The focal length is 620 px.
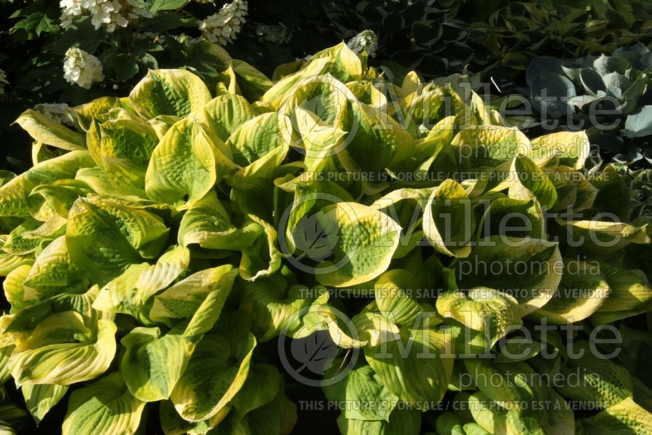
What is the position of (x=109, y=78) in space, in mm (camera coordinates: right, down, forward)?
(-708, -455, 2025)

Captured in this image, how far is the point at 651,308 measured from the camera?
56.5 inches

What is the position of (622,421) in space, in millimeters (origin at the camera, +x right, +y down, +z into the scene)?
(654, 450, 1362)

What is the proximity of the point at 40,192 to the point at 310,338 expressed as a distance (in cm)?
69

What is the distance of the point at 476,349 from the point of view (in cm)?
129

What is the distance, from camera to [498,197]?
1451mm

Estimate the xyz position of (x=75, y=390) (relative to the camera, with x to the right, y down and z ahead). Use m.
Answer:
(-0.54, 0.37, 1.32)

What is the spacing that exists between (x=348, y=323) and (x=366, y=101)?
642 millimetres

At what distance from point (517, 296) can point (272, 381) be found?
1.86 ft

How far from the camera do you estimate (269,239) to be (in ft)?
4.22

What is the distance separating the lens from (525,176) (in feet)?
4.80

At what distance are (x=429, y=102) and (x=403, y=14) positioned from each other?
4.05ft

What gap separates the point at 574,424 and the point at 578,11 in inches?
88.8

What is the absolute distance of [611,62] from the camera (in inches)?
102

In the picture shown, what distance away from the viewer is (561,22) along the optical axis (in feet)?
9.61

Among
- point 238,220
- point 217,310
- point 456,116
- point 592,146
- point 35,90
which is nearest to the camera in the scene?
point 217,310

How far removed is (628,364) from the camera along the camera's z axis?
1586mm

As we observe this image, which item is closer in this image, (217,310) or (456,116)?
(217,310)

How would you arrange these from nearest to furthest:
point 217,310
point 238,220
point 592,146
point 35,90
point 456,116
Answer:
point 217,310
point 238,220
point 456,116
point 35,90
point 592,146

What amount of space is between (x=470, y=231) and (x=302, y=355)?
467 millimetres

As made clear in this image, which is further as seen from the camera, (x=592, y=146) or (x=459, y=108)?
(x=592, y=146)

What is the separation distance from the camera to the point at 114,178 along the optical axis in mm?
1425

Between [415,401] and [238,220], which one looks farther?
[238,220]
